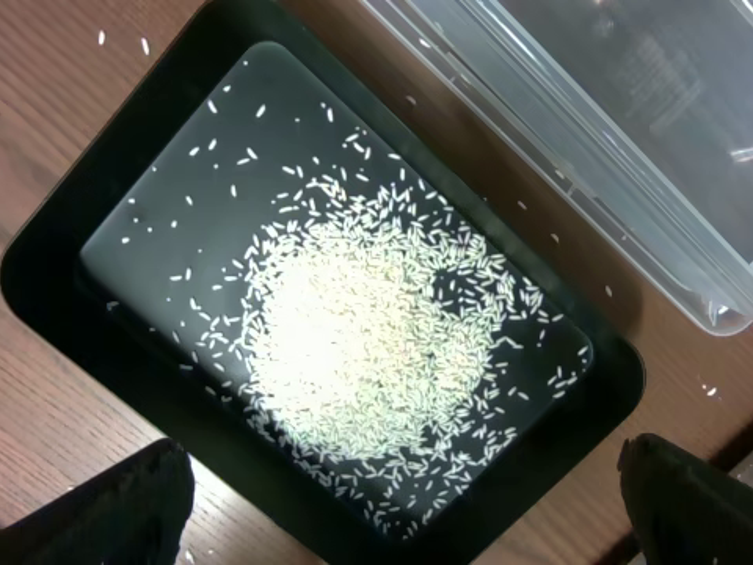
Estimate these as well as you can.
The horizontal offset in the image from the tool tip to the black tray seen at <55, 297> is 177 mm left.
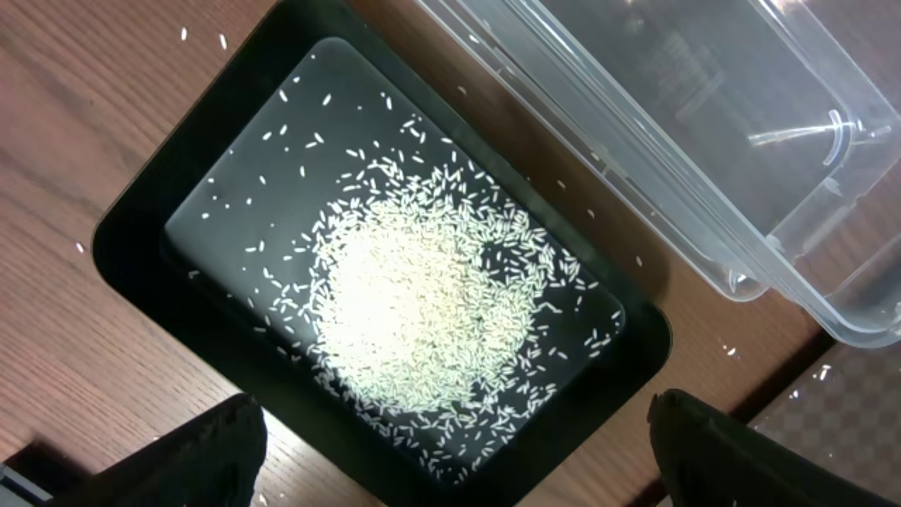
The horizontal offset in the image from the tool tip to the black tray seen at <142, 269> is 177 mm left.
